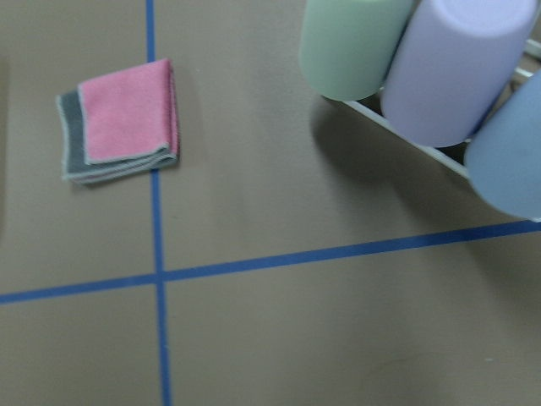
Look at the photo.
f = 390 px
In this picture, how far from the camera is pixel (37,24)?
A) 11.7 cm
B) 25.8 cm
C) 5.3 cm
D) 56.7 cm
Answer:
D
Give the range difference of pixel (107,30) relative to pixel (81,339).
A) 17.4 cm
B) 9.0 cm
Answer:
B
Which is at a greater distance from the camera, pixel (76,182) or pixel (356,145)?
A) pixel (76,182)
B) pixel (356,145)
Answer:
A
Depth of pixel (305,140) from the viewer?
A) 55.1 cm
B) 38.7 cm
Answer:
B
